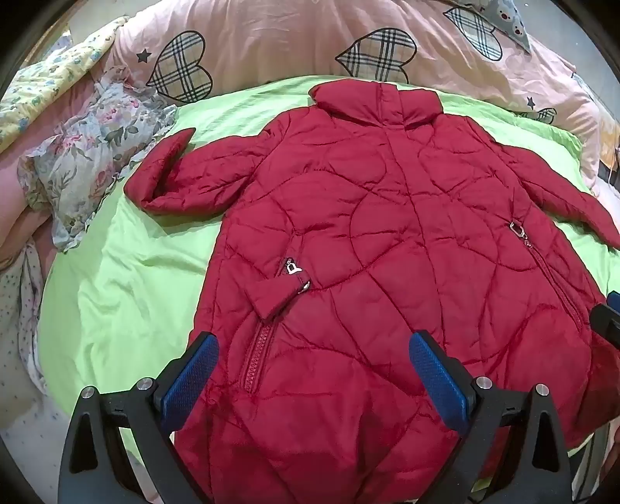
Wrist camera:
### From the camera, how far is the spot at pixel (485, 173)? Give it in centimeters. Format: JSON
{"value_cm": 30.3}

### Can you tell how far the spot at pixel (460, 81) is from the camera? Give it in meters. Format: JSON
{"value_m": 0.420}

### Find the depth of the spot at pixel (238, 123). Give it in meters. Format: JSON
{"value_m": 0.426}

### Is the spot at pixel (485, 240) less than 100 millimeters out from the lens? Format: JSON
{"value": false}

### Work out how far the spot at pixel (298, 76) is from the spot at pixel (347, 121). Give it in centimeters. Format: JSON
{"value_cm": 22.4}

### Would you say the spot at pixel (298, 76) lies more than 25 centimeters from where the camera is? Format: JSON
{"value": true}

